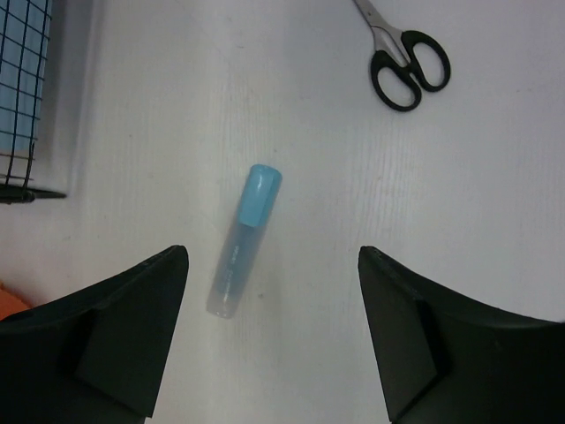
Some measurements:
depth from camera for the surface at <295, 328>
about 27.1 cm
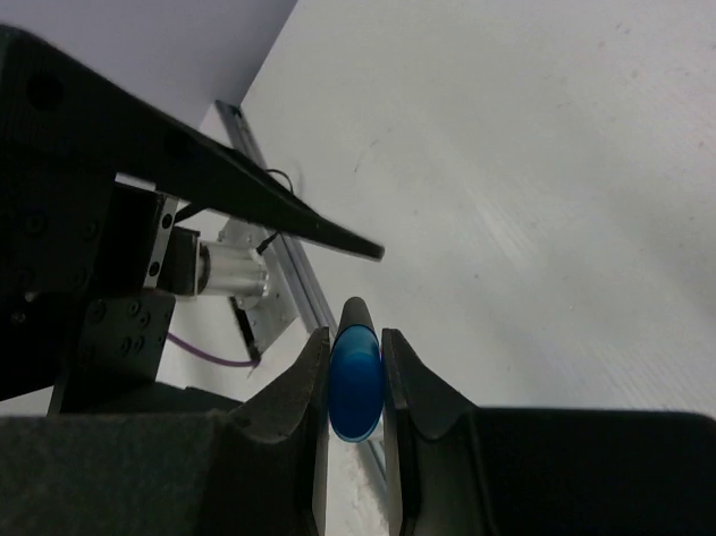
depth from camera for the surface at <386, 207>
about 43.3 cm
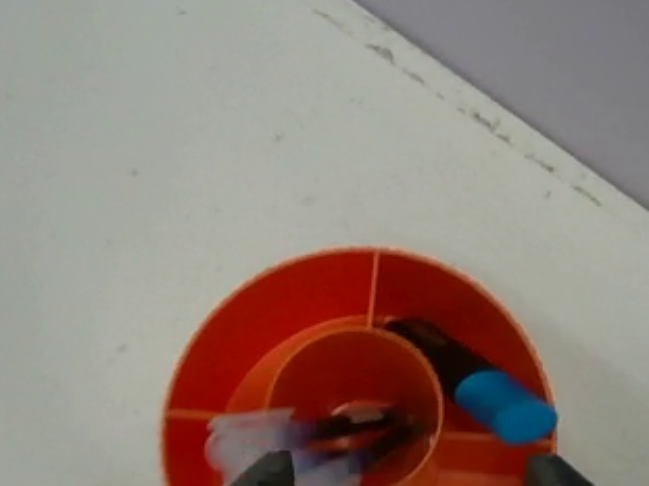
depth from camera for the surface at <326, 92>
about 48.1 cm
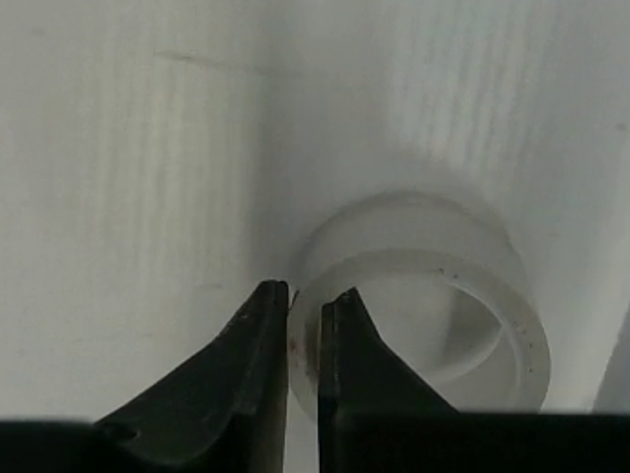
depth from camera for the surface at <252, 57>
about 13.6 cm
